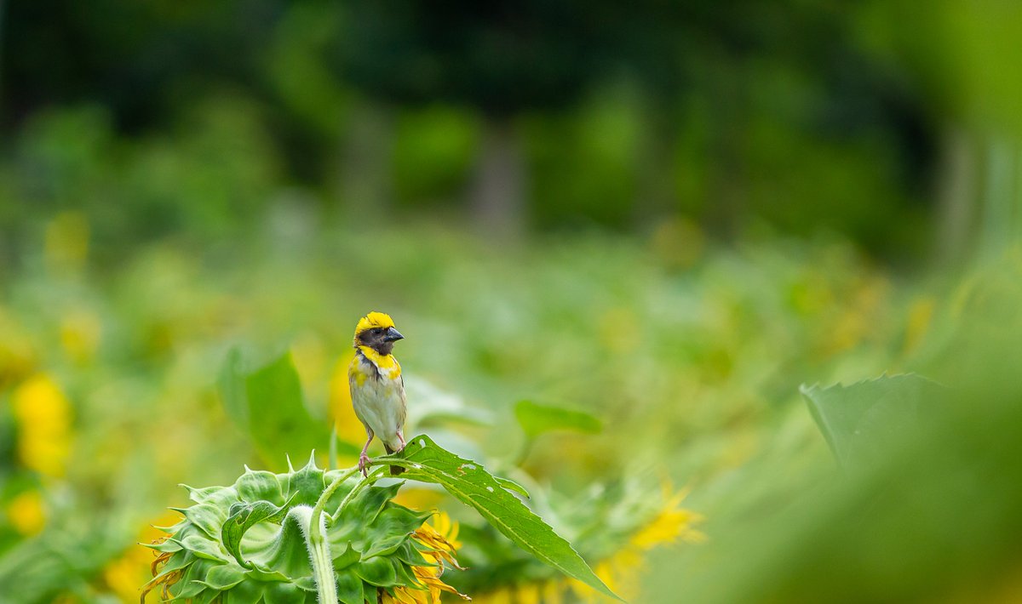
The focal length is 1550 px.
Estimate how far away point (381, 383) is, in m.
1.250
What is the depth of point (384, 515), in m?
1.141
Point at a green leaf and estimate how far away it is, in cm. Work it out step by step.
Pixel: (869, 414)
Endpoints: (819, 426), (941, 395)
Size in the image = √((941 - 819)² + (426 - 395)²) = 126 px
Real size ≈ 8.2 cm
Depth = focal length · real size / size in the image = 1550 · 8.2 / 126 = 100.9 cm
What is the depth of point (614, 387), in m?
3.293
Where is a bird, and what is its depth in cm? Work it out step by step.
Pixel: (378, 387)
Endpoints: (374, 311), (393, 475)
Size in the image = √((393 - 374)² + (475 - 311)²) = 165 px
Real size ≈ 13.3 cm
Depth = focal length · real size / size in the image = 1550 · 13.3 / 165 = 124.9 cm
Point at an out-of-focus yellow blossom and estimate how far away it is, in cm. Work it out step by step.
Pixel: (42, 424)
Endpoints: (35, 374), (49, 475)
Size in the image = √((49 - 35)² + (475 - 374)²) = 102 px
Real size ≈ 16.6 cm
Depth = focal length · real size / size in the image = 1550 · 16.6 / 102 = 252.3 cm
